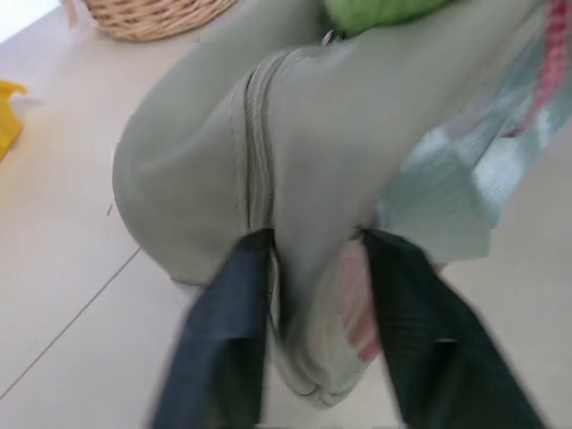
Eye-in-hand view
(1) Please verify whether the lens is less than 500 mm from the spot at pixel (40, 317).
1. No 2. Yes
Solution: 2
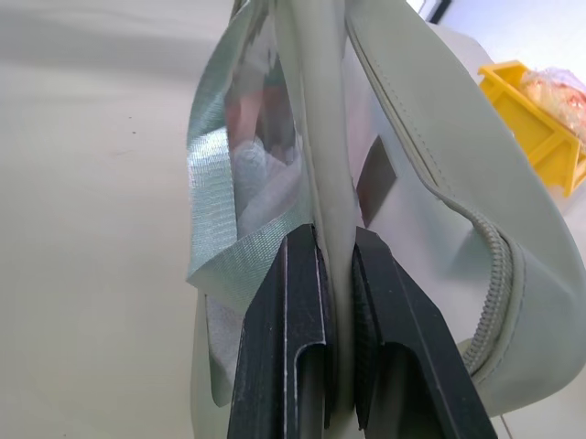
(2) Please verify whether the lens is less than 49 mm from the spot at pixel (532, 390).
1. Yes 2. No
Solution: 2
